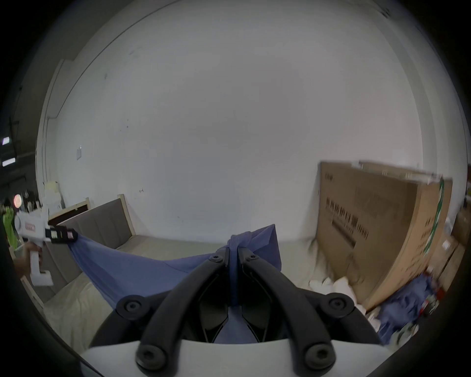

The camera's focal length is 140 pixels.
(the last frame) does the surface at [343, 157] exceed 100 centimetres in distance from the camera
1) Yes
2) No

2

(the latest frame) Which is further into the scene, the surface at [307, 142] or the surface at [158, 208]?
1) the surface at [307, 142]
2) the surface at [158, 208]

2

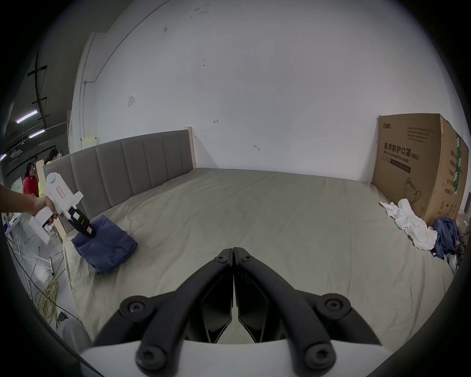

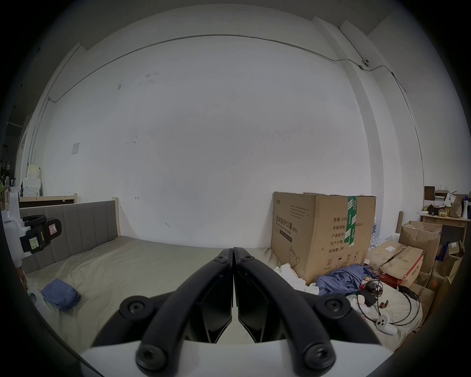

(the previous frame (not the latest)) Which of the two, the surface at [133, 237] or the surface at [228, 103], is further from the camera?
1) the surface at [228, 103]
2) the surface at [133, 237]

1

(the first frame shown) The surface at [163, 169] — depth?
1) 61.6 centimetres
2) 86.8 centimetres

2

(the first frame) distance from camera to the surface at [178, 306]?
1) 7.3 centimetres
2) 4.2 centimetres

2

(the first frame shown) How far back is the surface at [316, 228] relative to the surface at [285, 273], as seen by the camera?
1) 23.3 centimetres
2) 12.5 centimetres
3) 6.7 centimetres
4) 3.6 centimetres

1

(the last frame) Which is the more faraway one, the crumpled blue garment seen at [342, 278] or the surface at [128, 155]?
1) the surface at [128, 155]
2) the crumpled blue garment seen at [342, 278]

1

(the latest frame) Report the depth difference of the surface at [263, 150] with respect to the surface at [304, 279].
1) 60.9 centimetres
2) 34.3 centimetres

1

